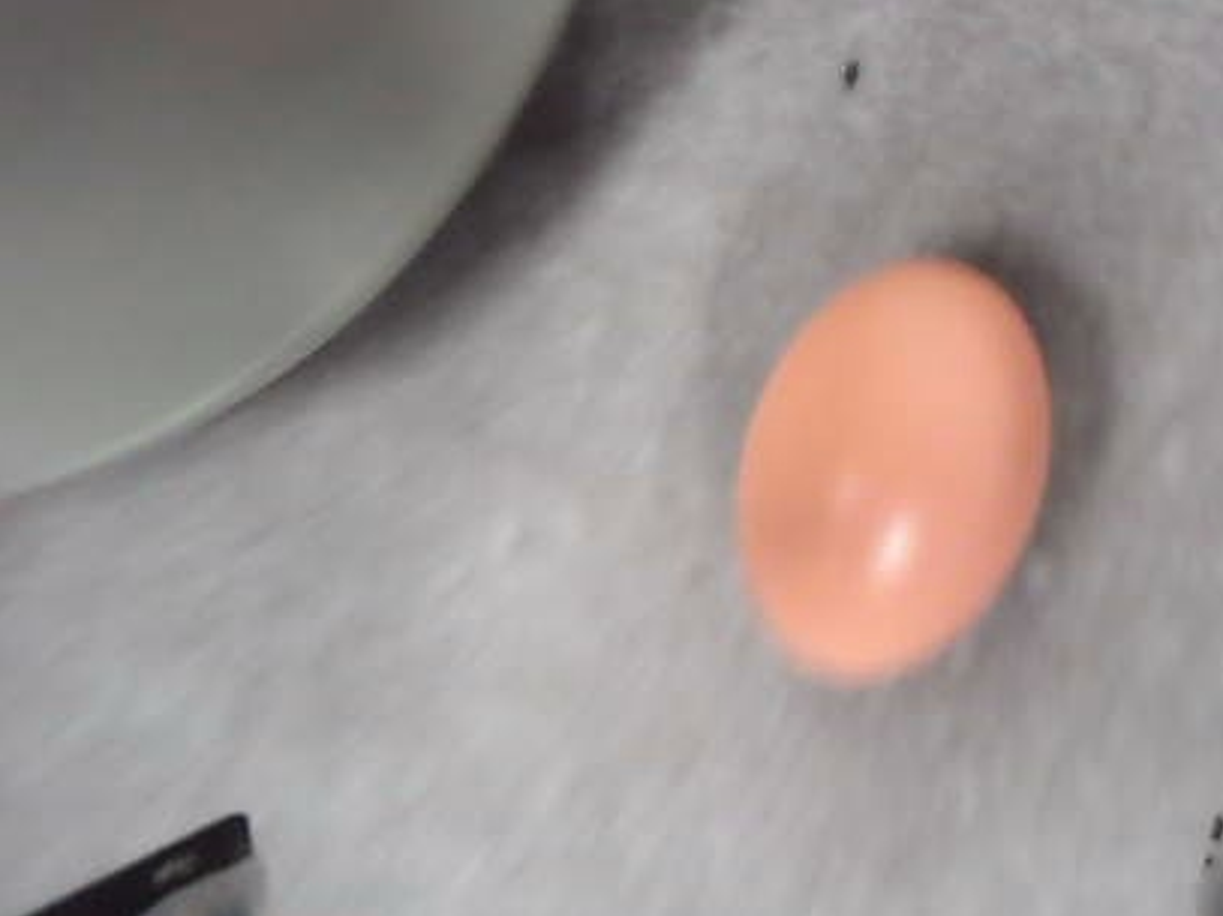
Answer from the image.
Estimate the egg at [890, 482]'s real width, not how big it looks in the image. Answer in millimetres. Looks like 43 mm.
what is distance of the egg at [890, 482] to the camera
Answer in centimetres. Estimated at 18 cm.
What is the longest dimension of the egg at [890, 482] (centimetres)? My estimate is 6 cm.
